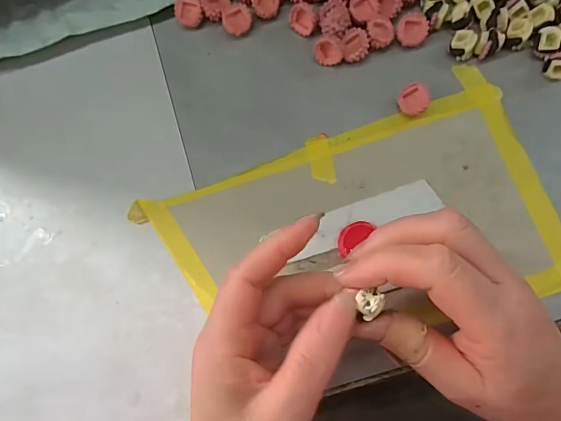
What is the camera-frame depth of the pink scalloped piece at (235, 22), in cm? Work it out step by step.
Opposite edges: (237, 2), (237, 37)
True size parallel to the image plane ≈ 2.5 cm
Size in the image = 37 - 2 = 35 px
Focal length ≈ 390 px
Depth = focal length * true size / size in the image = 390 * 2.5 / 35 = 27.9 cm
